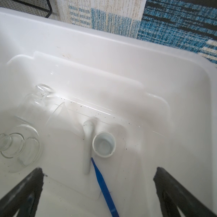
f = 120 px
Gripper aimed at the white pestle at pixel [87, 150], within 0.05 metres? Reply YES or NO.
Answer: NO
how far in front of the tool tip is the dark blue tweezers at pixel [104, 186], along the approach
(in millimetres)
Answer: 82 millimetres
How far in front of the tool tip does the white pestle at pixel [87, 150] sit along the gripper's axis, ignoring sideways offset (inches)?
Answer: 5.2 inches
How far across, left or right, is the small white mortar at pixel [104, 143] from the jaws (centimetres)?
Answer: right 1.3 centimetres
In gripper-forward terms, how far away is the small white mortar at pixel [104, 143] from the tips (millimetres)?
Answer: 137 millimetres
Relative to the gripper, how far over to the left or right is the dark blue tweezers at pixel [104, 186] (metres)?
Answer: right 0.011 metres
